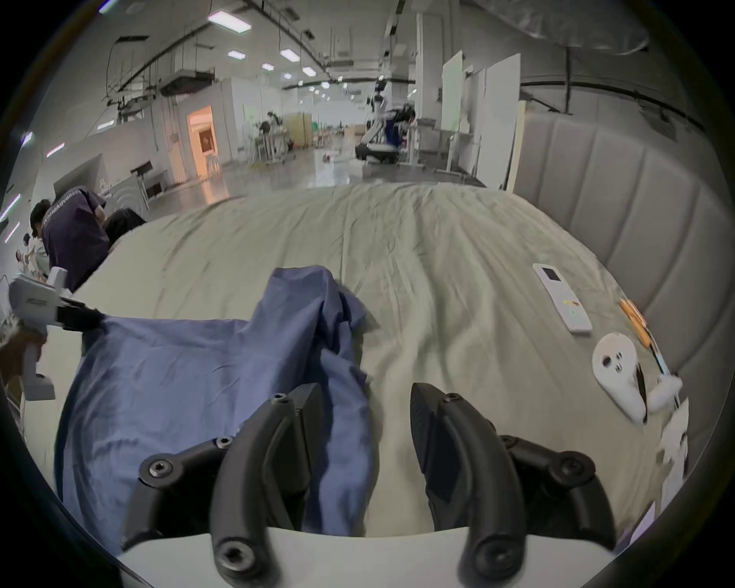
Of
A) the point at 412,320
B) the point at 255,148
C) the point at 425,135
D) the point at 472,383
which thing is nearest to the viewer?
the point at 472,383

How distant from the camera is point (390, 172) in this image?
2797 mm

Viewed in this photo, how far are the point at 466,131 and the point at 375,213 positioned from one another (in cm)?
316.4

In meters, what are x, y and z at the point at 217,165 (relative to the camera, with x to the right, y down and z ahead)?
(-4.328, -3.708, 4.545)

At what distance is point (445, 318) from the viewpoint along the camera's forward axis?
0.763 ft

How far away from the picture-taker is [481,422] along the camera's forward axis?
0.204 ft

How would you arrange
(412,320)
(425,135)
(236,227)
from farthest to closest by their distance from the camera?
(425,135), (236,227), (412,320)

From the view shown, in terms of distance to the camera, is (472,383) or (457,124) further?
(457,124)

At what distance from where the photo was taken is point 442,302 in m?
0.250

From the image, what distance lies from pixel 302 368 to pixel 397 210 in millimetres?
396

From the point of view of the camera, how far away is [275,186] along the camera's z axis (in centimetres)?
281.3

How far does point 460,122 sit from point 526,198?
2985 mm

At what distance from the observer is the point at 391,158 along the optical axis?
3326 mm

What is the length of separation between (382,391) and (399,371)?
25 millimetres

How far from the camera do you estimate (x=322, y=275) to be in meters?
0.245

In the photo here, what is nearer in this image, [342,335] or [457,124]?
[342,335]

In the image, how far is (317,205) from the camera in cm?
51.2

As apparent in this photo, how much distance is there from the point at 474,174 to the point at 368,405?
3123mm

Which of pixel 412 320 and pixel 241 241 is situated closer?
pixel 412 320

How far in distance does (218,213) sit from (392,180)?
7.658ft

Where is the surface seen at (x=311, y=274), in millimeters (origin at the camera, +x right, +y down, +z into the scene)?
(-65, -23, 247)

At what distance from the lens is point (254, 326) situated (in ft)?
0.707

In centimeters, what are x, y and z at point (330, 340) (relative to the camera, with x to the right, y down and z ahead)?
(-3.6, 4.4, 20.7)
